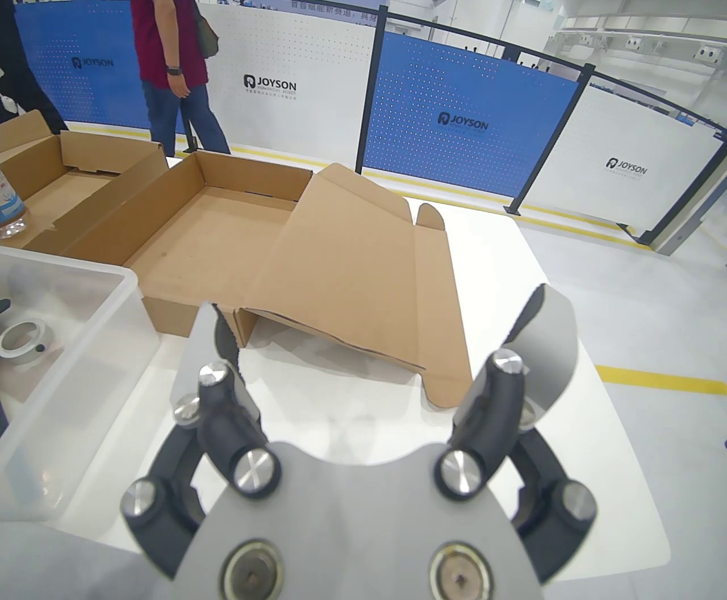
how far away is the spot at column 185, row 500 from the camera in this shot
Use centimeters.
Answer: About 6.7 centimeters
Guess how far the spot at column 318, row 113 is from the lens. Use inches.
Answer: About 83.0 inches
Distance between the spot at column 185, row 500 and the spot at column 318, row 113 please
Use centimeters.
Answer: About 251.9 centimeters
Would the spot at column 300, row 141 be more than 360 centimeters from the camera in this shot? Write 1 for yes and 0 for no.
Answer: 0
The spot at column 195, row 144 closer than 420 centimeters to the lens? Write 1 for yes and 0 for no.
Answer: 1
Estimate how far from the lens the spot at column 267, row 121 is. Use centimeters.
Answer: About 218.1 centimeters
